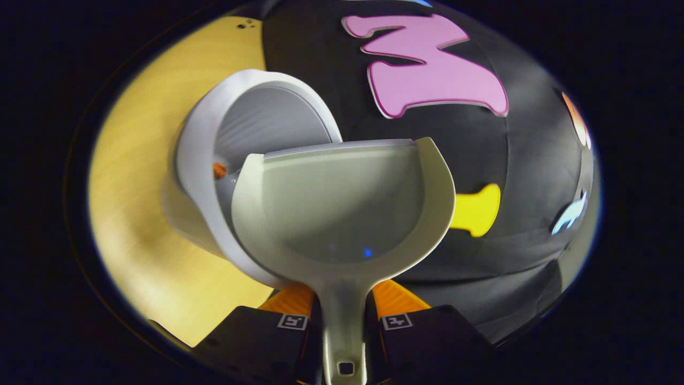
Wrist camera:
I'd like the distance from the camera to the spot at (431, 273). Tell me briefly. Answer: Roughly 46.0 cm from the viewpoint.
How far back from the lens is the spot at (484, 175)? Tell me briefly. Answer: Around 32.6 cm.
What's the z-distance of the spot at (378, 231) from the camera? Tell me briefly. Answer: 15.8 cm, roughly.
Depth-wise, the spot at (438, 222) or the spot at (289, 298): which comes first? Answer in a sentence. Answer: The spot at (289, 298) is the nearer one.
